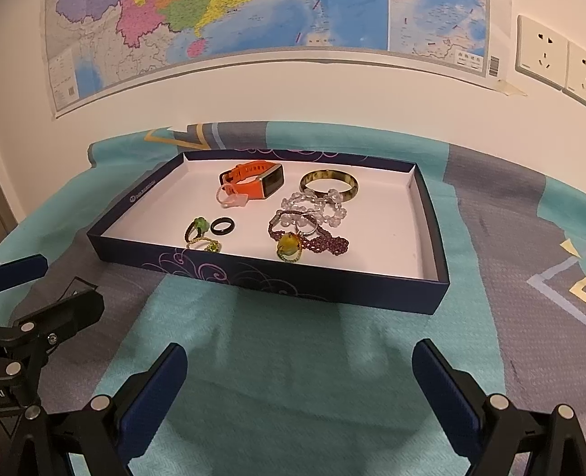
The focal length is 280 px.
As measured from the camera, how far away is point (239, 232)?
24.2 cm

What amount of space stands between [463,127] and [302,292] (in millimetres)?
321

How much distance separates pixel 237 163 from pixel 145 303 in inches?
8.40

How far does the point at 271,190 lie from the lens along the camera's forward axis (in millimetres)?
287

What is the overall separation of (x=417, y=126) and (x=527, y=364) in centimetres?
31.5

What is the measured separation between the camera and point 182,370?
97mm

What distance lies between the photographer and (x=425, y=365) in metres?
0.090

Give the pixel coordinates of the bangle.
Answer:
[329, 183]

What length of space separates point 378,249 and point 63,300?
0.709 feet

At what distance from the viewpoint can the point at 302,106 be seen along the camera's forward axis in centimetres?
36.4

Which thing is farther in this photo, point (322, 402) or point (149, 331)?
point (149, 331)

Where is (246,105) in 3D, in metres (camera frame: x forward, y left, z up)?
(0.384, 0.070, 0.202)

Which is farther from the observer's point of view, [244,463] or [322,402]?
[322,402]

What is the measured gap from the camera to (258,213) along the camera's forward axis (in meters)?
0.263

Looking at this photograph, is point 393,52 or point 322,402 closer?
point 322,402

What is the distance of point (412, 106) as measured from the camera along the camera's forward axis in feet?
1.038

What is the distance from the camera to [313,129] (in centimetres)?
36.4

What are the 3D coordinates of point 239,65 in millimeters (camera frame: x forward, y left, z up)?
(347, 78, 256)

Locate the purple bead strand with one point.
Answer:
(323, 242)
